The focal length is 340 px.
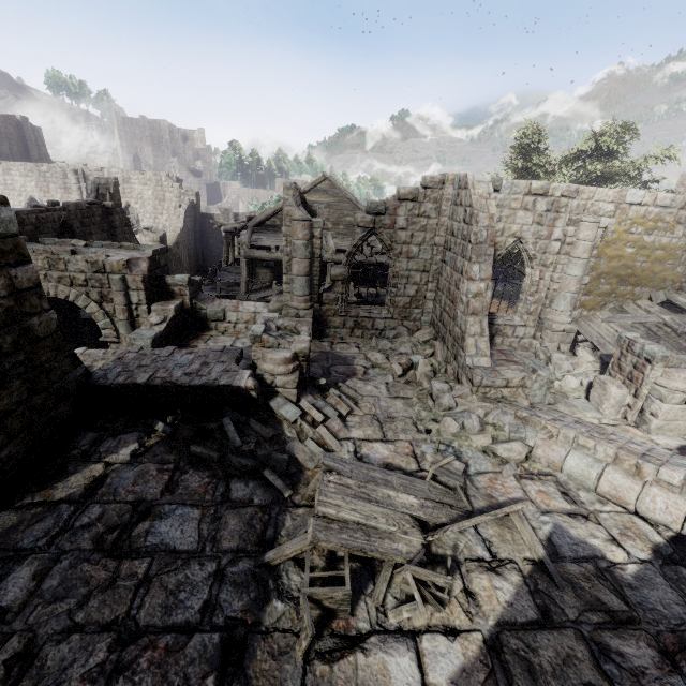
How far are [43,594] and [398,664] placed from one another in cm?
466

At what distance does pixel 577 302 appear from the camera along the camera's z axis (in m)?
13.2

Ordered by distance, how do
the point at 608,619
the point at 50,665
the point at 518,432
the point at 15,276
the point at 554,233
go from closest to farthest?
the point at 50,665 < the point at 608,619 < the point at 15,276 < the point at 518,432 < the point at 554,233

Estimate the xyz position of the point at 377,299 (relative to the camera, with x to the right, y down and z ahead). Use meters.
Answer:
(1.95, -2.43, 19.17)

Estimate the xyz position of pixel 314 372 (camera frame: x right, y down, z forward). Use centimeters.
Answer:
(-89, 92, 1070)

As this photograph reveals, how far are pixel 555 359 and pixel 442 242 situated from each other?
220 inches

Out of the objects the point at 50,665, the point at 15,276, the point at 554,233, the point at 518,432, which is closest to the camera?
the point at 50,665

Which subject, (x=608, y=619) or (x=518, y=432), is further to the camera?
(x=518, y=432)

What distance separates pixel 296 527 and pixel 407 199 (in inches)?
412

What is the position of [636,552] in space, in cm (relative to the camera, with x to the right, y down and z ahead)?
(487, 348, 570)

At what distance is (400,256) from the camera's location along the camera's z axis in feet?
41.0

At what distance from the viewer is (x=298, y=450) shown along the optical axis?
7.06 meters

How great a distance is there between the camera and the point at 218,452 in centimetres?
684

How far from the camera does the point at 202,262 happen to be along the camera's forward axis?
35.4 meters

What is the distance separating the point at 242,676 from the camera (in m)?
3.86

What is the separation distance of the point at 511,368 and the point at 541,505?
393 centimetres

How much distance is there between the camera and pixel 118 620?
4.30 meters

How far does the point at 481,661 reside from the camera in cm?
417

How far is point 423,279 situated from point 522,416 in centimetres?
641

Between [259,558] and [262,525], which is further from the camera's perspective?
[262,525]

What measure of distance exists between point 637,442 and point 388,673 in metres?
6.83

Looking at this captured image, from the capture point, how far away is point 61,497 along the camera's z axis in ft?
19.4

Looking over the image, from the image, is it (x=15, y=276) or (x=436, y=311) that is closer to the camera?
(x=15, y=276)
